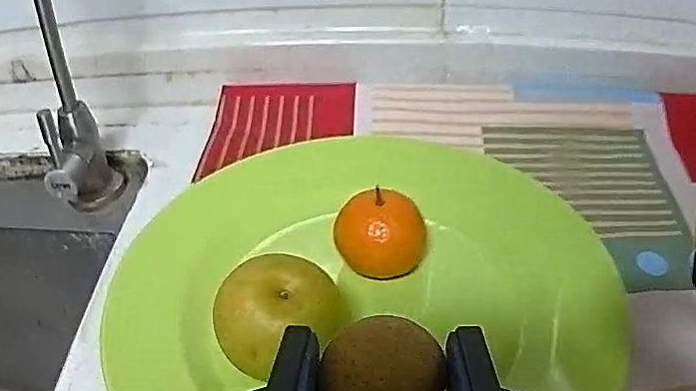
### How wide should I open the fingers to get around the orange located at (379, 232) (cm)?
4.0 cm

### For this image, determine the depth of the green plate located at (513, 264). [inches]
10.9 in.

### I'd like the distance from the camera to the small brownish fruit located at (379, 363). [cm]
Close to 11.1 cm.

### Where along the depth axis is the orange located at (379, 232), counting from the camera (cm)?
Roughly 26.0 cm.

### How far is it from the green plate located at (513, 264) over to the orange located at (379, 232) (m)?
approx 0.067 m

